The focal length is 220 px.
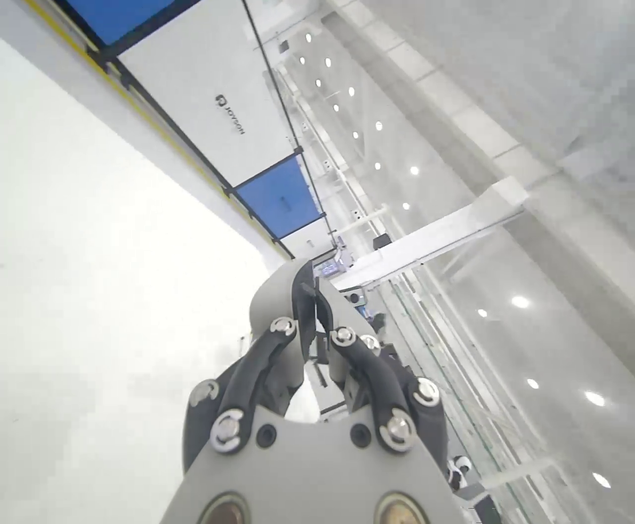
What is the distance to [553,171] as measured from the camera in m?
2.570

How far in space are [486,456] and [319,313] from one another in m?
5.873

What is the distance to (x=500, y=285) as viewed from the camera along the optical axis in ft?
11.127

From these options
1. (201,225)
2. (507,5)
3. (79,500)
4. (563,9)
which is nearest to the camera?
(79,500)

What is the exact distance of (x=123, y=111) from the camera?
4.211ft

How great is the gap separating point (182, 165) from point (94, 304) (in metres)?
1.762

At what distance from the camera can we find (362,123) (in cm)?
468.2

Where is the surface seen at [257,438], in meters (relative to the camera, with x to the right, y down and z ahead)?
(-0.014, 0.045, 0.058)

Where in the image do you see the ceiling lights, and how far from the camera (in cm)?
(413,171), 397.9 cm

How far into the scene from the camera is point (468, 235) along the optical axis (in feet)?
9.556

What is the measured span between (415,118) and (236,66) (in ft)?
10.878

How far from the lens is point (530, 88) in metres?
2.451

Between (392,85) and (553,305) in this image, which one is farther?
(392,85)

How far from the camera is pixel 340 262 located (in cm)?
373.2

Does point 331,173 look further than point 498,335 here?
Yes

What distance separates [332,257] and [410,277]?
204.6 cm

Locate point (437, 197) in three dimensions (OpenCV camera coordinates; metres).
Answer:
(2.131, -1.191, 3.737)

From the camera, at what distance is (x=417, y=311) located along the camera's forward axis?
4.619 m
